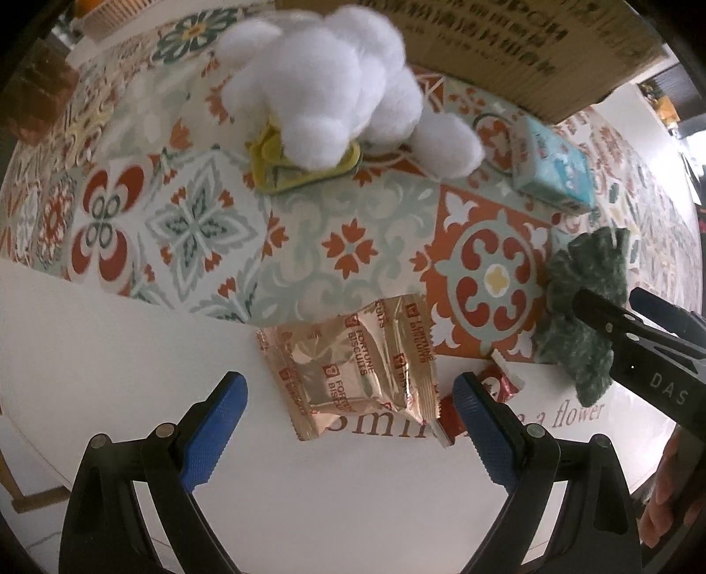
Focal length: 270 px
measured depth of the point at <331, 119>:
8 centimetres
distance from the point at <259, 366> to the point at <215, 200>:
10 centimetres
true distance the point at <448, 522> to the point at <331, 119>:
27 centimetres
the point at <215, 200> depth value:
14 centimetres
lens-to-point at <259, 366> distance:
14 centimetres
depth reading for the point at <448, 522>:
16 centimetres
